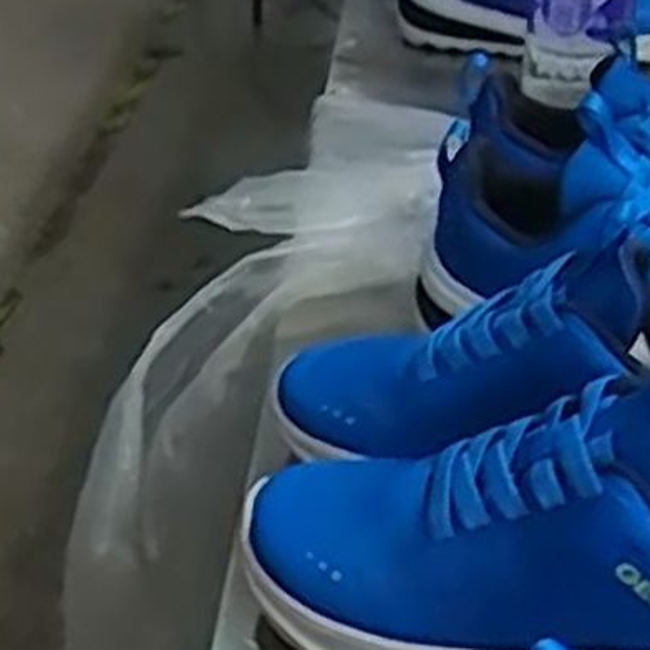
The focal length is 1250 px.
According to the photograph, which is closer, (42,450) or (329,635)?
(329,635)

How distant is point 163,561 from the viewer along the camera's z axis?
632 mm

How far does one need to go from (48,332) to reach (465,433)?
156.5cm

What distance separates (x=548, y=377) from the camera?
0.432 m

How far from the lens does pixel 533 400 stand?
42.9 cm

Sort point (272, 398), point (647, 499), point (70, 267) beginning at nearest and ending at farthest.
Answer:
point (647, 499)
point (272, 398)
point (70, 267)

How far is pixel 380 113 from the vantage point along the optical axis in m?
0.775

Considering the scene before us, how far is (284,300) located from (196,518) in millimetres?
116

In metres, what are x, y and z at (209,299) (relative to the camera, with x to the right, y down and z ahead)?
(-0.058, -0.013, 0.632)

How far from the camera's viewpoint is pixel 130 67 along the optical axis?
8.728ft

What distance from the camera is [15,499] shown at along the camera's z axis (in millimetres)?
1659

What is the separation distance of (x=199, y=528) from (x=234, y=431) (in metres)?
0.051

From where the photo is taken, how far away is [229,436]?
62.7cm

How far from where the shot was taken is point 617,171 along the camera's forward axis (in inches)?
20.35

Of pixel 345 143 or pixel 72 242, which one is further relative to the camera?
pixel 72 242

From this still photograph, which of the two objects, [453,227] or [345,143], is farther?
[345,143]

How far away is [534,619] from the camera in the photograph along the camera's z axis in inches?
15.27

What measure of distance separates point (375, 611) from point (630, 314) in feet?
0.434

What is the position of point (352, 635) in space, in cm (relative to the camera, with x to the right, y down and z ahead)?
(0.9, 10.1, 41.1)

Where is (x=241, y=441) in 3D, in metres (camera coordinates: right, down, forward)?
(-0.041, 0.058, 0.625)

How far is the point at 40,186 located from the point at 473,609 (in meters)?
1.989

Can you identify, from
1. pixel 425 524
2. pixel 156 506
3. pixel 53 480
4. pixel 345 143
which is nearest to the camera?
pixel 425 524

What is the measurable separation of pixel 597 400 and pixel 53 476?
136.0 cm
